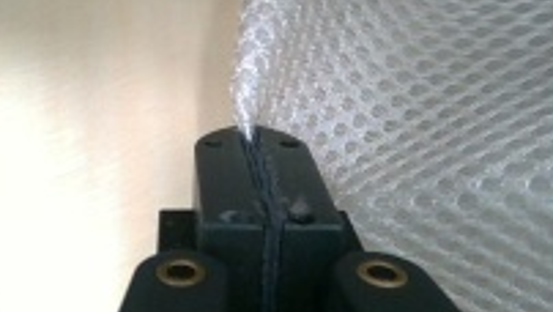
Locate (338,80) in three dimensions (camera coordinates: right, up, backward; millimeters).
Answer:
(11, 14, -109)

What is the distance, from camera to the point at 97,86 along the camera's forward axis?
12.0cm

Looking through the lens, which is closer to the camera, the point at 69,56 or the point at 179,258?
the point at 179,258

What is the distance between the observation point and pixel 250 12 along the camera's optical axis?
114 mm

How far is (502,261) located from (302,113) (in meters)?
0.040

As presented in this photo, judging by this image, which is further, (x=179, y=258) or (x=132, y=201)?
(x=132, y=201)

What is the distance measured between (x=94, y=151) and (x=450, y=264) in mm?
69

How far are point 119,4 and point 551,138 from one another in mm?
86

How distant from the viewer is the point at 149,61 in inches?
4.80

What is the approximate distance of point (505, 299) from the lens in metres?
0.102

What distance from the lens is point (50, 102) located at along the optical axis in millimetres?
119

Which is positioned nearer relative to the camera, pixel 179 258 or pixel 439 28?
pixel 179 258

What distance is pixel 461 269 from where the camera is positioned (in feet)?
0.337

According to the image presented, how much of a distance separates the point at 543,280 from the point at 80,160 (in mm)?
85

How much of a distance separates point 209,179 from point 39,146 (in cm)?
5.0

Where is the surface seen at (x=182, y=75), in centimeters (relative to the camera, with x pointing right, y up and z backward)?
(-2.0, 1.7, -12.2)

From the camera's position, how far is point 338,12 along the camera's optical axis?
0.364 feet

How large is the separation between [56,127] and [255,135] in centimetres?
4.6

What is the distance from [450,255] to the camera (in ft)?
0.337

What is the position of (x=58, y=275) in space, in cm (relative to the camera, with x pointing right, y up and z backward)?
(-4.2, -2.3, -11.2)

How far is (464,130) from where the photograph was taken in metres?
0.107
